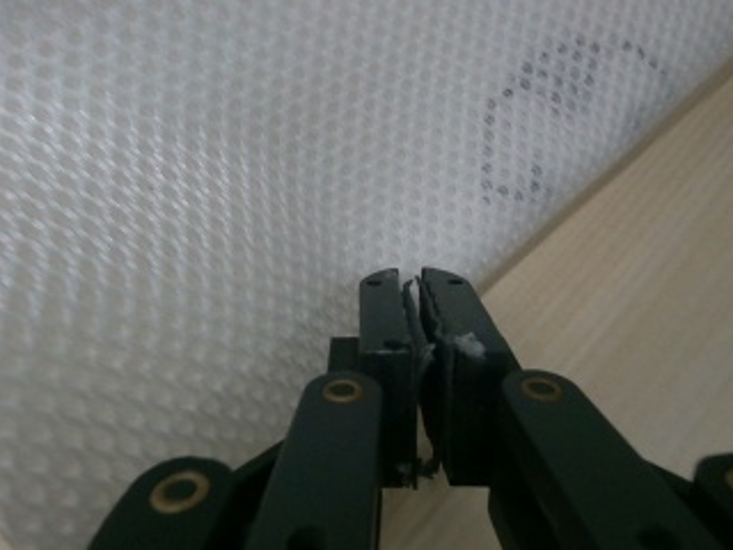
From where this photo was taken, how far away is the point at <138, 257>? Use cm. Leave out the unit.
9.4
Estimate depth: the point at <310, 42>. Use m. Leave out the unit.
0.110
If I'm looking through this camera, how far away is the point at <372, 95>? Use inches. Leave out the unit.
4.5
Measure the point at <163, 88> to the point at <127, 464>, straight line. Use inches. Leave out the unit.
2.9
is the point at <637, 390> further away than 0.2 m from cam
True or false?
false
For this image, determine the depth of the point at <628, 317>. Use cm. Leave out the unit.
12.6
